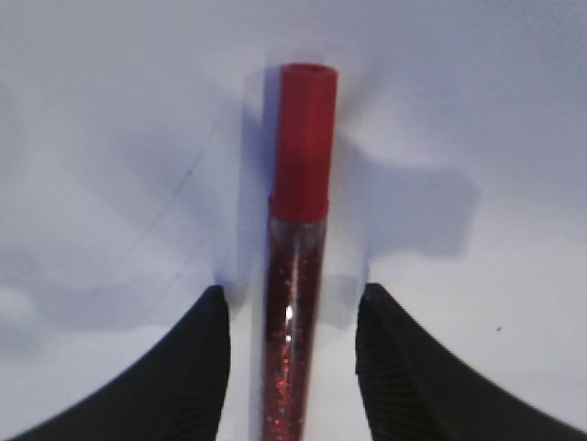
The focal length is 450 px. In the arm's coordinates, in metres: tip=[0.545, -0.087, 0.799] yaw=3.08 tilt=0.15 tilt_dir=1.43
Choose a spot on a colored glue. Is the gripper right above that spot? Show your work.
Colored glue: at (298, 231)
Where the gripper would land: (291, 297)
Offset right in the picture: about 0.001 m
Offset up in the picture: about 0.025 m
Picture right, in the arm's axes = (cos(yaw), sin(yaw)) = (cos(3.08), sin(3.08)) = (-0.998, 0.062)
Picture up, in the arm's axes = (-sin(yaw), cos(yaw)) = (-0.062, -0.998)
Move = offset right * picture right + offset up * picture up = 0.001 * (-0.998, 0.062) + 0.025 * (-0.062, -0.998) = (-0.003, -0.025) m
Target = tip + move = (0.545, -0.087) + (-0.003, -0.025) = (0.542, -0.112) m
Length of the move = sqrt((-0.003)^2 + (-0.025)^2) = 0.025 m
Lined up (within 0.02 m)? 0.025 >= 0.02, so no
